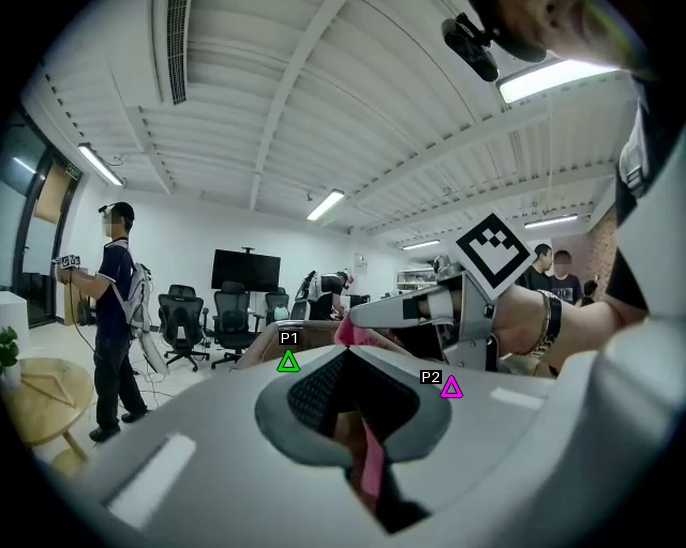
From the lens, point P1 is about 6.2 cm away.
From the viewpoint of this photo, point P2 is 4.1 cm away.
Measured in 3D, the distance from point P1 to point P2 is 6.3 cm.
